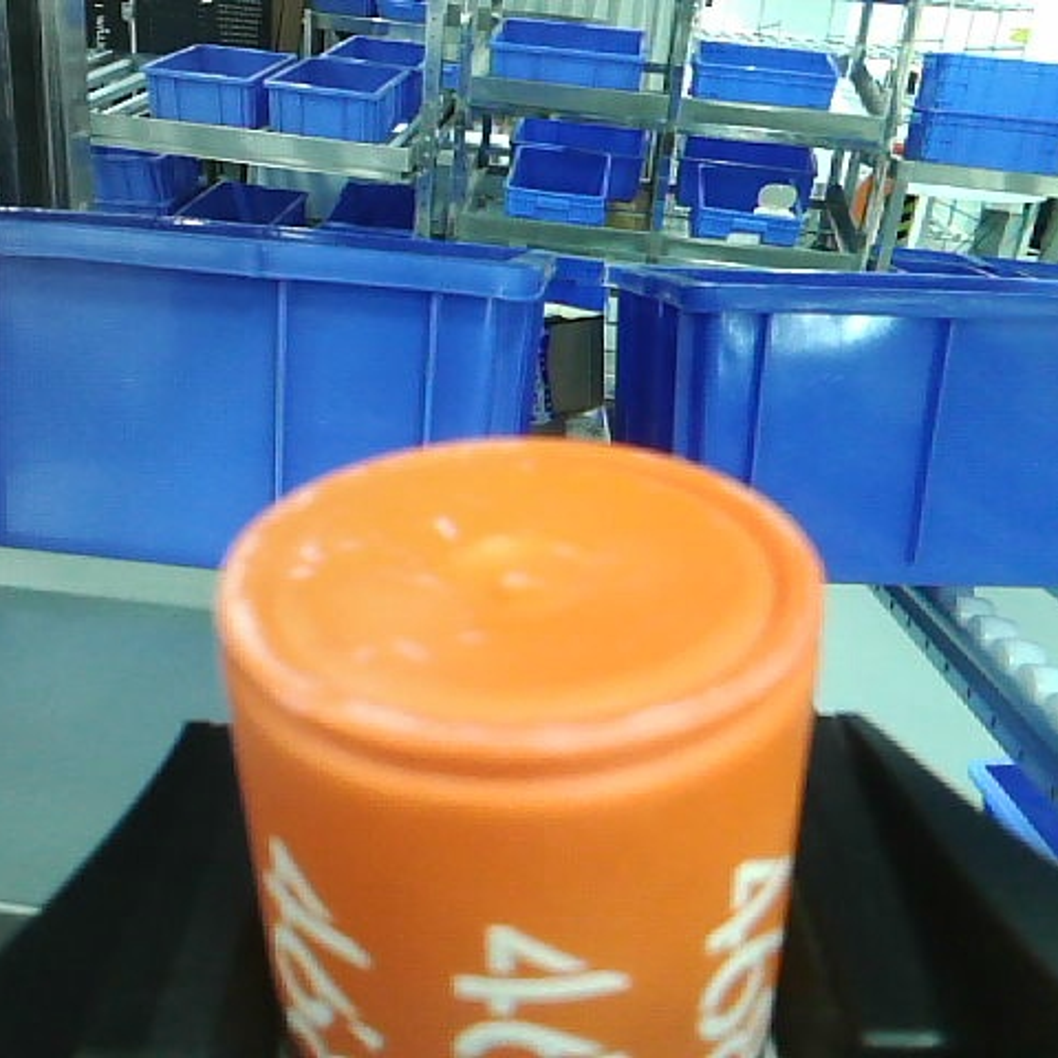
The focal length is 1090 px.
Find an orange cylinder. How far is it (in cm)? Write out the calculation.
Location: (521, 662)
Opposite edges: (236, 748), (805, 748)
Size in the image = 805 - 236 = 569 px
Physical size ≈ 4.0 cm
Distance = focal length * physical size / size in the image = 1090 * 4.0 / 569 = 7.7 cm
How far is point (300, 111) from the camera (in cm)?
187.1
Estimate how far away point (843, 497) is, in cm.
65.4
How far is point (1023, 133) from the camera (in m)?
2.158
